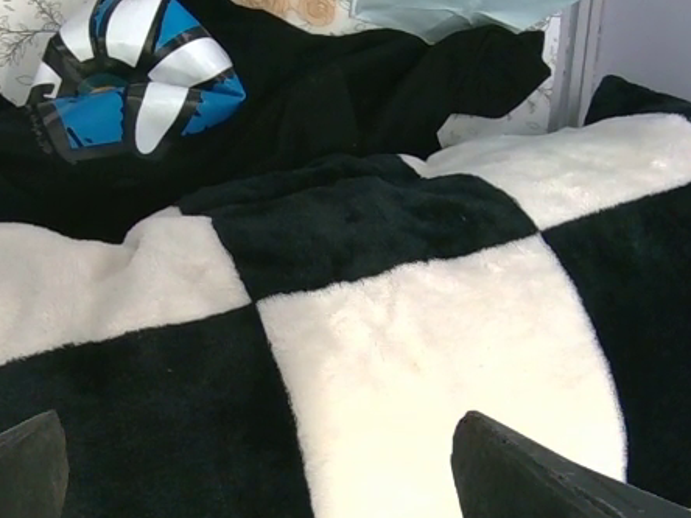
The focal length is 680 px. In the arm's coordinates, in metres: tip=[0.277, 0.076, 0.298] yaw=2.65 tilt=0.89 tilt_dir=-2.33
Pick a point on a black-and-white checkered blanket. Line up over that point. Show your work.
Black-and-white checkered blanket: at (262, 350)
Where the gripper would land: (168, 382)
Error right in the picture: about 0.038 m
Error up in the picture: about 0.011 m
Picture right, in the arm's axes = (cos(yaw), sin(yaw)) = (cos(2.65), sin(2.65)) = (-0.882, 0.472)
Picture up, in the arm's axes = (-sin(yaw), cos(yaw)) = (-0.472, -0.882)
Move = error right * picture right + error up * picture up = 0.038 * (-0.882, 0.472) + 0.011 * (-0.472, -0.882) = (-0.039, 0.008) m
New position = tip + move = (0.277, 0.076) + (-0.039, 0.008) = (0.238, 0.084) m
Distance to move = sqrt((-0.039)^2 + 0.008^2) = 0.040 m
Lined up to begin with (within 0.02 m)? 0.040 >= 0.02, so no
